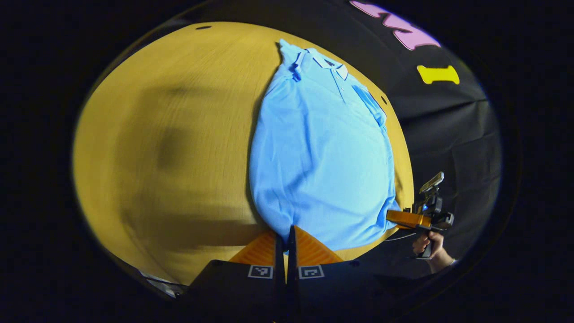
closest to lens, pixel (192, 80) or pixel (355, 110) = pixel (192, 80)
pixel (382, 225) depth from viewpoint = 22 cm
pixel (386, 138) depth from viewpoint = 34 cm
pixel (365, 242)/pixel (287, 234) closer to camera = pixel (287, 234)
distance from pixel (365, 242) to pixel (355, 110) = 31 cm
